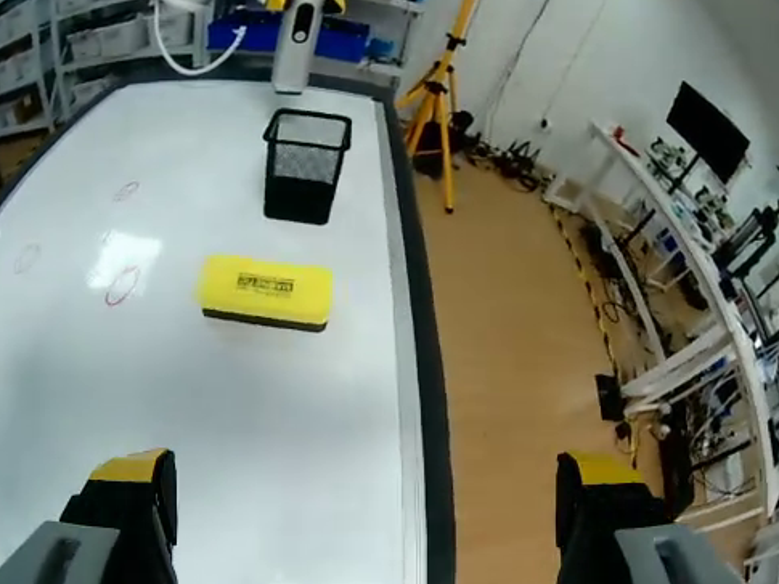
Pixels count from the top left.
How wide must the gripper open to fit around the yellow rectangular whiteboard eraser (inches)?
2.0 inches.
